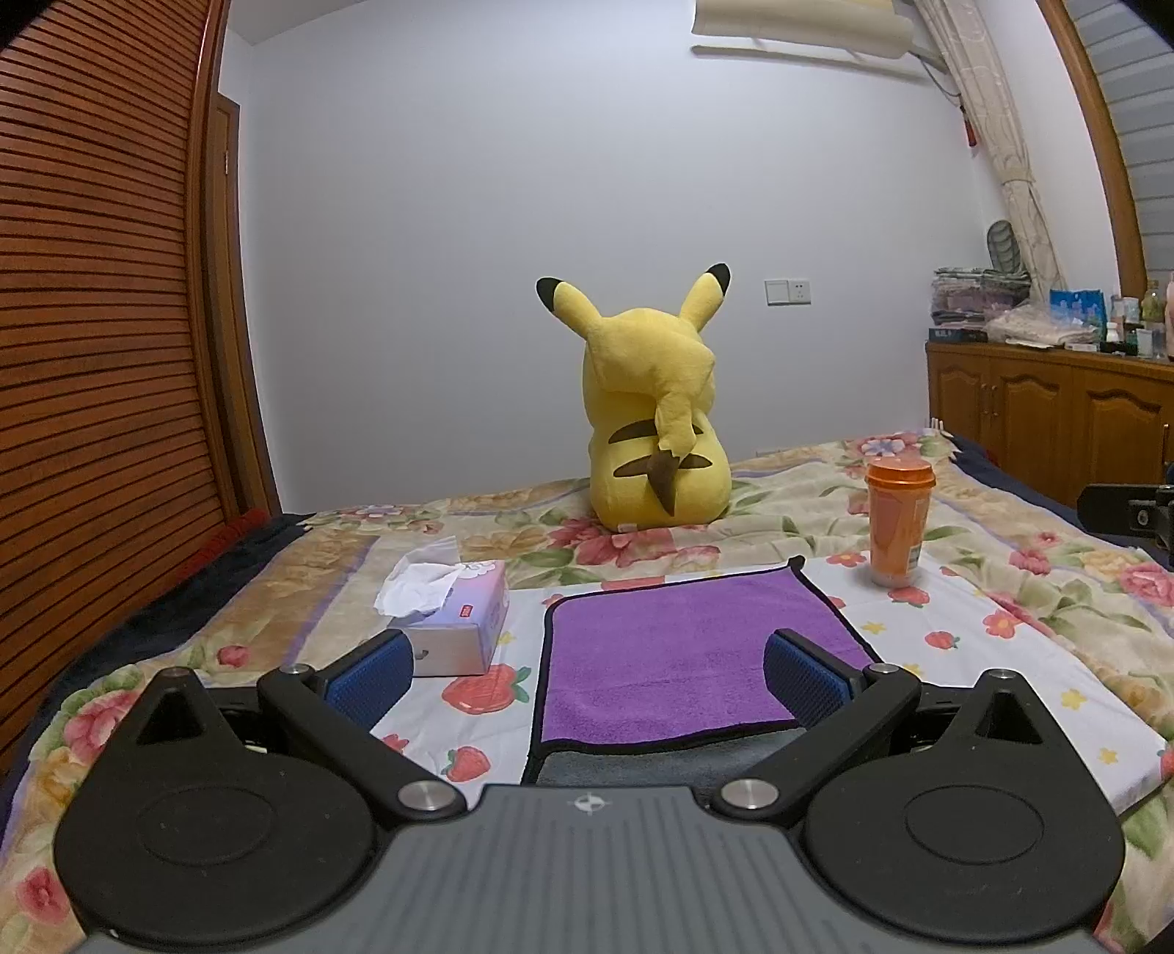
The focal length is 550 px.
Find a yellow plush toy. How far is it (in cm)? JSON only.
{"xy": [658, 459], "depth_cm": 81.6}
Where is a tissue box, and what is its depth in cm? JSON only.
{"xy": [454, 641], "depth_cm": 47.7}
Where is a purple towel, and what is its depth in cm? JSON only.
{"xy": [654, 664], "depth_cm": 47.2}
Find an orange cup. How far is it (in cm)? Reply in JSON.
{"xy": [899, 481], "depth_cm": 51.0}
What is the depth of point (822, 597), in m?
0.546
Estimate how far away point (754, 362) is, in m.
1.828
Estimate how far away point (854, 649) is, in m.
0.441
